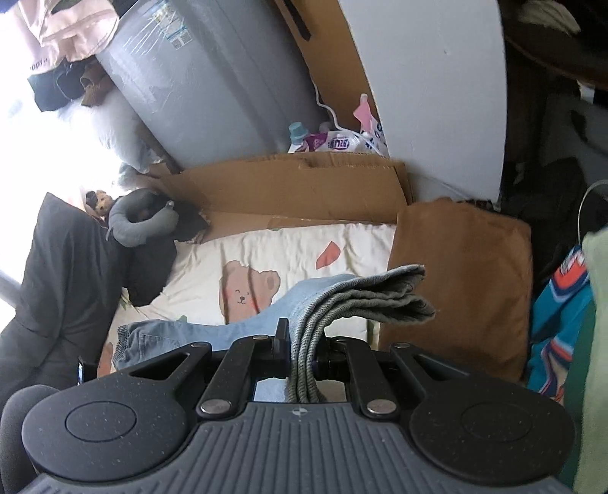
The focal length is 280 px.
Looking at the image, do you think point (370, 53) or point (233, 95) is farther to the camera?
point (233, 95)

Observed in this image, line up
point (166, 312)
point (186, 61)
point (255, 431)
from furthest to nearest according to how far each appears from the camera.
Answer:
1. point (166, 312)
2. point (186, 61)
3. point (255, 431)

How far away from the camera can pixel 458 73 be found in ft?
1.07

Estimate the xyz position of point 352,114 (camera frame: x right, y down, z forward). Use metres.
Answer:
(0.160, -0.452, 0.809)

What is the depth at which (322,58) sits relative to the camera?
0.67 metres

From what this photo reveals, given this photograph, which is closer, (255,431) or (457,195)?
(255,431)

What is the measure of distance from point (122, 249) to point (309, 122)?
83.1 cm

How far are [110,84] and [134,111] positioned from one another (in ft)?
0.49

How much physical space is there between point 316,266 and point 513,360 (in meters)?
0.51

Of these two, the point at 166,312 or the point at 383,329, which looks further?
the point at 166,312

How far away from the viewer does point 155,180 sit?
983 millimetres

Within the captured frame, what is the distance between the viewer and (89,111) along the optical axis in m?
0.70

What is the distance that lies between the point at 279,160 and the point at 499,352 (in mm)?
637

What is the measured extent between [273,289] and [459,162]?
539 millimetres

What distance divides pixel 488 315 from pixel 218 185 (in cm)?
86.3

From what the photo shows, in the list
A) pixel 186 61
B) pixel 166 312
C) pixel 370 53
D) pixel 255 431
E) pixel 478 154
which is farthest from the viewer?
pixel 166 312

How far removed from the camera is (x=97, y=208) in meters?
0.92

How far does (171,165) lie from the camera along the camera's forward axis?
0.92 m

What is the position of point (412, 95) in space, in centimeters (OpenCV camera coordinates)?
(19.0, -27.7, 40.1)

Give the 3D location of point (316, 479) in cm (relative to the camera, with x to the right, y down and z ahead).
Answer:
(0.3, 3.8, 3.7)

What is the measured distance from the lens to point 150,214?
1.03m

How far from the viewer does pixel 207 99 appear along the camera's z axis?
0.64 m

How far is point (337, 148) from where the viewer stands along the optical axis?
0.63 m
